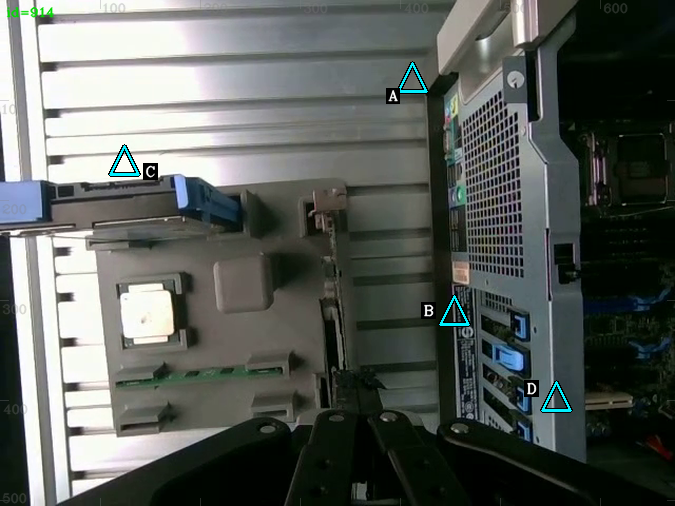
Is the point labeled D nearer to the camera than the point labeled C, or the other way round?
the point labeled D
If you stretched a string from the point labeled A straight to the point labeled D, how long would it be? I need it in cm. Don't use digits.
twenty-eight centimetres
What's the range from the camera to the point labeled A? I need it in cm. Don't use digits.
thirty-six centimetres
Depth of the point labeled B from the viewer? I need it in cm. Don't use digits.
thirty-six centimetres
